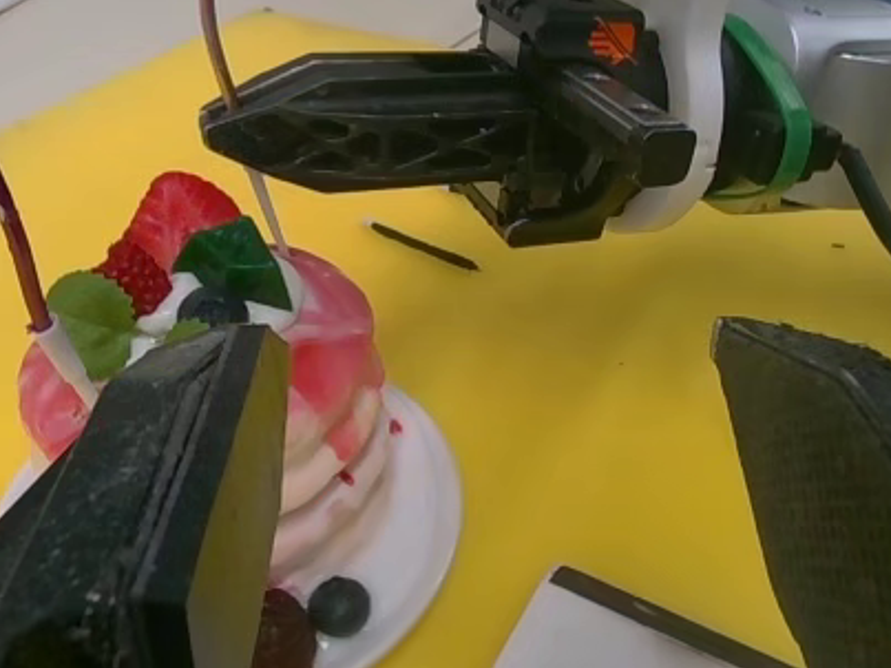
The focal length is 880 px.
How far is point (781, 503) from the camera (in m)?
0.09
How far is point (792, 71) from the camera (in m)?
0.23
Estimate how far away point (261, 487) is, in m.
0.08
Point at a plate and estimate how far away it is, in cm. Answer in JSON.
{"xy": [403, 543], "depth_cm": 21.4}
